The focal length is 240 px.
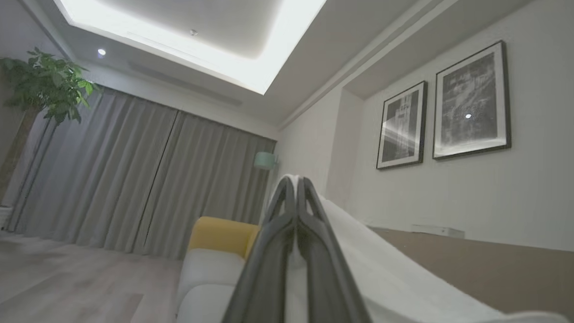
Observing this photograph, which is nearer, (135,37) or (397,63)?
(397,63)

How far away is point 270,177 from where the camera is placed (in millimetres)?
3844

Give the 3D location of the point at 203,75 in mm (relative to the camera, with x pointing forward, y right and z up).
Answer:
(3201, -1105, 1140)

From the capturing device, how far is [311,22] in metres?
2.009

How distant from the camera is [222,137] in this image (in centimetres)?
383.4

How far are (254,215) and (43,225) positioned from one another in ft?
8.642

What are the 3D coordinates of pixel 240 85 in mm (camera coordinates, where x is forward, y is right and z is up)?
(3178, -609, 1003)

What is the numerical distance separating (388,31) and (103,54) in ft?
11.595

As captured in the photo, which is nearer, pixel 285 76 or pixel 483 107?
pixel 483 107

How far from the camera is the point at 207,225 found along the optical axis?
8.956ft

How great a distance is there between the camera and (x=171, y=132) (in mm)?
3558

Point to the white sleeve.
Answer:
(373, 255)

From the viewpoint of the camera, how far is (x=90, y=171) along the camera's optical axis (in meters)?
3.104

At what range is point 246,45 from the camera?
2.611 metres

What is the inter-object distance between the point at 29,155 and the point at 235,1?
311.6 centimetres

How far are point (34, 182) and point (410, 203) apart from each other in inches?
162.60

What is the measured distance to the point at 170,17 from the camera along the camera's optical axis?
2.450 meters

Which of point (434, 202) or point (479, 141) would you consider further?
point (434, 202)
